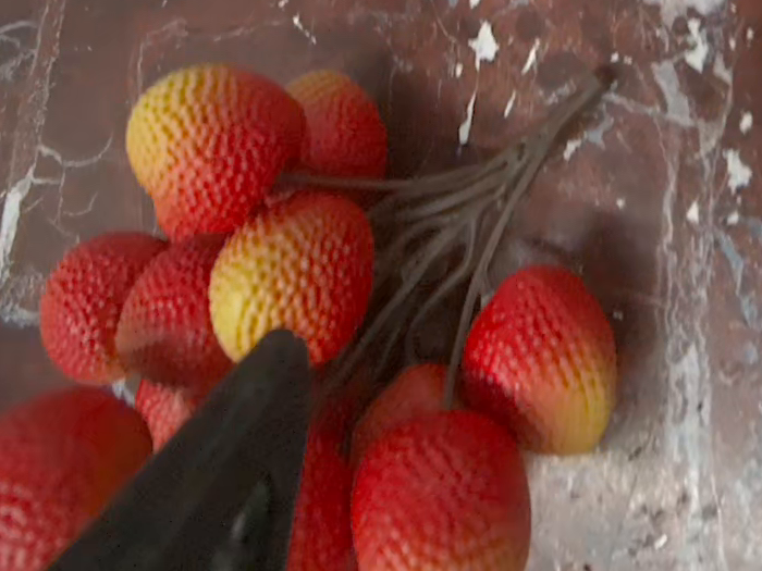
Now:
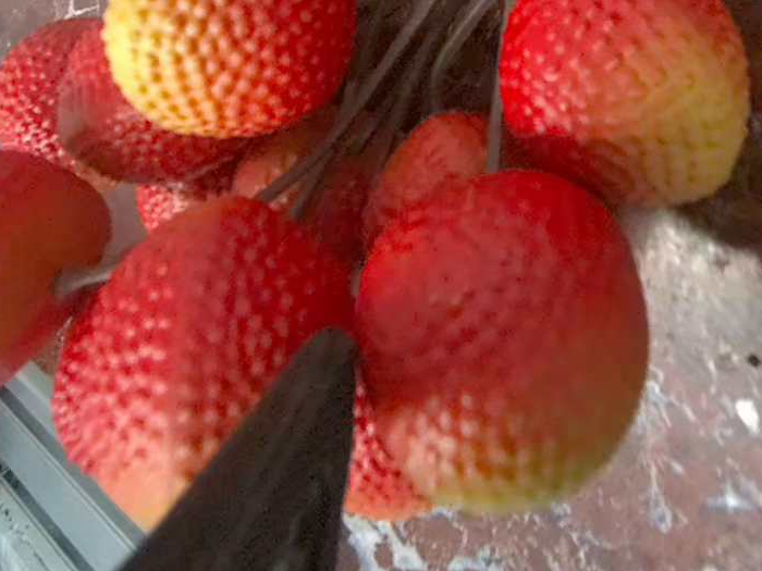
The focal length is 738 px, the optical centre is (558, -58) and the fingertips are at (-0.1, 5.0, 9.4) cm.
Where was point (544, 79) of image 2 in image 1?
[508, 365]
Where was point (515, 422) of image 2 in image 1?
[452, 570]
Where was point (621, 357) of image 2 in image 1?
[515, 542]
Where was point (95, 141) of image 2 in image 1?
[159, 355]
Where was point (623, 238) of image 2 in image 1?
[529, 481]
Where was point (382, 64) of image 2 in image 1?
[380, 316]
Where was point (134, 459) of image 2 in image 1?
out of view
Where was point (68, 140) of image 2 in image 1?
[133, 350]
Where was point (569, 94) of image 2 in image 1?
[523, 379]
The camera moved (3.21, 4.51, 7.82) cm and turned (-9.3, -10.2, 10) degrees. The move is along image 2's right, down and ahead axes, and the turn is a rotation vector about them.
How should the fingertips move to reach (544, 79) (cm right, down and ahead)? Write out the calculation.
In image 1: (508, 365)
Lens distortion: small, but non-square pixels can throw off triangulation
Depth by eye ≈ 10.2 cm
Right of the camera = (x − centre x) × depth ÷ focal length = (544 − 558) × 10.2 ÷ 738 = -0.2 cm
Down from the camera = (y − centre y) × depth ÷ focal length = (79 − (-58)) × 10.2 ÷ 738 = 1.9 cm
Offset = (right, down, depth) − fingertips = (-0.2, 1.9, 10.2) − (-0.1, 5.0, 9.4) = (-0.1, -3.1, 0.8) cm
Would closing now pinch that exact spot? no
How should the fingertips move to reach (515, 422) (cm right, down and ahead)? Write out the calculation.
In image 1: (452, 570)
Lens distortion: small
Corrected for the turn = (452, 570) rotated by (9.3, 10.2, -10) degrees = (677, 386)
Disparity in x = 677 − 515 = 162 px
Pixels from centre = 677 − 558 = 119 px
Depth = (focal length × move right − pixels from centre × move ahead) ÷ disparity = (738 × 3.21 − 119 × 7.82) ÷ 162 = (2368.98 − 930.58) ÷ 162 = 1438.4 ÷ 162 = 8.9 cm
Right of the camera ≈ -0.5 cm
Down from the camera ≈ 5.4 cm
Offset = (right, down, depth) − fingertips = (-0.5, 5.4, 8.9) − (-0.1, 5.0, 9.4) = (-0.4, 0.4, -0.5) cm
Would closing now pinch that exact spot? yes
